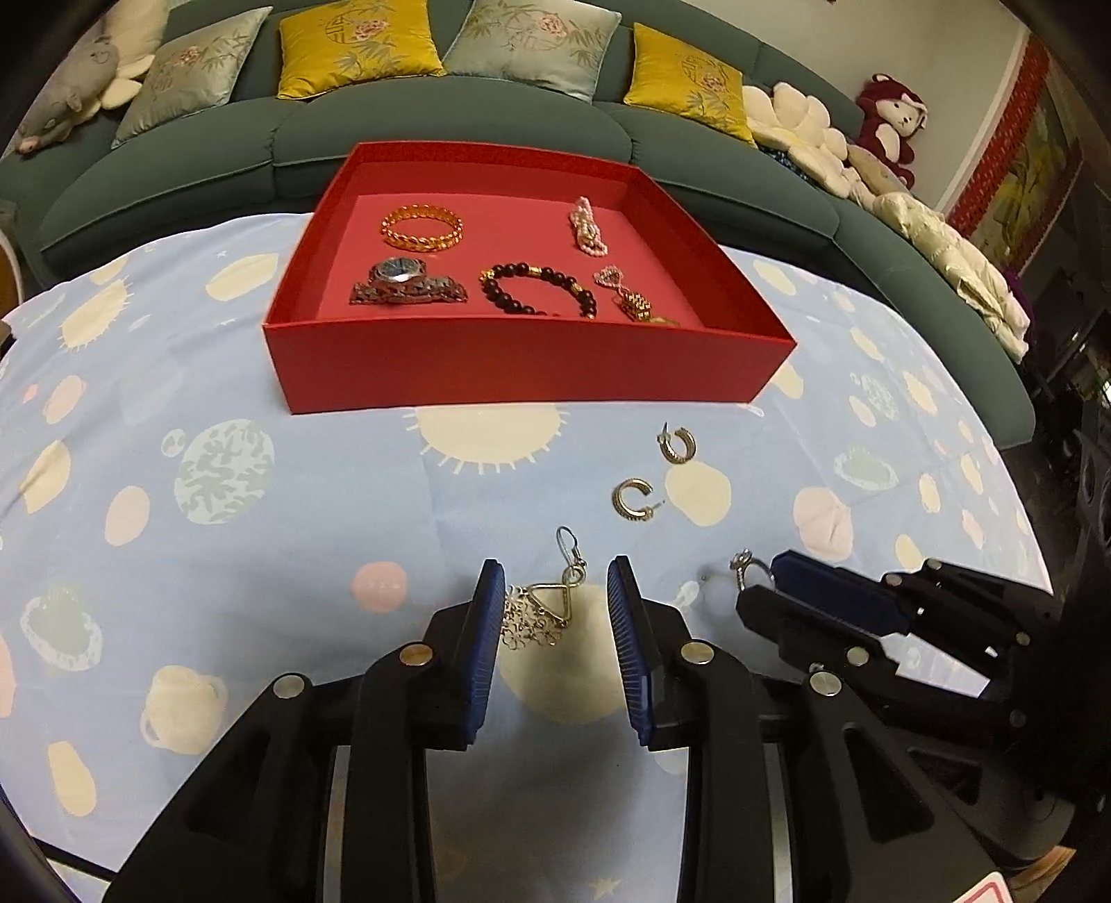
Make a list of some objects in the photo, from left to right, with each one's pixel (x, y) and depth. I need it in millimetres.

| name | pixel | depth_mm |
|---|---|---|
| gold bangle | [397, 240] | 235 |
| black bead bracelet | [503, 301] | 222 |
| gold hoop earring | [645, 514] | 172 |
| red box | [677, 320] | 260 |

